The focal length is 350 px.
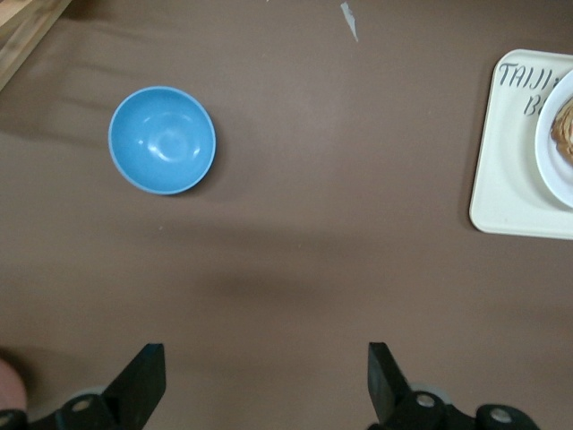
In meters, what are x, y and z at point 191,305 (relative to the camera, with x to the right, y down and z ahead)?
(-0.150, 0.132, 0.527)

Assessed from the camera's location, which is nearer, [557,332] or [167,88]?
[167,88]

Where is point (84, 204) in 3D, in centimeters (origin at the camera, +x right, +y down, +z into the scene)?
(-29.5, -2.1, 49.6)

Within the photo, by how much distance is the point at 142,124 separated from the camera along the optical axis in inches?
18.06

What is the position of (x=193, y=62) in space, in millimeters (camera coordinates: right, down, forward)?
(-131, -215, 473)

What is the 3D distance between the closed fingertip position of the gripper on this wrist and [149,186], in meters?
0.362

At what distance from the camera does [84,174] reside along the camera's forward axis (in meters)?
0.489

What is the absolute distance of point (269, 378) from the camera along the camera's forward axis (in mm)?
553

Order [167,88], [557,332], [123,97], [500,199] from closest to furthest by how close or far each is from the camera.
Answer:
[167,88]
[123,97]
[500,199]
[557,332]

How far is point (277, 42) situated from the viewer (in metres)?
0.475

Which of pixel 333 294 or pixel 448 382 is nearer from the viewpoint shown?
pixel 333 294

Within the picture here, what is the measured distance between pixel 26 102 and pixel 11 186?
0.120 metres

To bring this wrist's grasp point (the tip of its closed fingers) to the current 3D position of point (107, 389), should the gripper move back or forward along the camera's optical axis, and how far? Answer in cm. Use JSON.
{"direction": "back", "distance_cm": 4.8}

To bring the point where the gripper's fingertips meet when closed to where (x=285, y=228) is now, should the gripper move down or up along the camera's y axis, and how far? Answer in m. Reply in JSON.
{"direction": "up", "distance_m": 0.048}

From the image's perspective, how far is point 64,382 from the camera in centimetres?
53.7

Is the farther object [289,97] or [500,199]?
[500,199]

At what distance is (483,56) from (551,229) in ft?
0.941

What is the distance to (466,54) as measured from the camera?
49.2 centimetres

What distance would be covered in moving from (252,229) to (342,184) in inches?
5.81

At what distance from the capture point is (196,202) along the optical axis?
1.651 feet

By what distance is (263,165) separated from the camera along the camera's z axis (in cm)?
50.0

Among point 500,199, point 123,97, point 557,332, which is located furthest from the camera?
point 557,332

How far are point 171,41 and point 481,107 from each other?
45.1cm

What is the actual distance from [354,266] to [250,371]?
236 mm

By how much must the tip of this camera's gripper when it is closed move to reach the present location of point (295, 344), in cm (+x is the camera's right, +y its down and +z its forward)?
(1.9, 13.6, 38.2)

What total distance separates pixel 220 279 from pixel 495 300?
0.438 m

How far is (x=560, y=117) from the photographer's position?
1.627ft
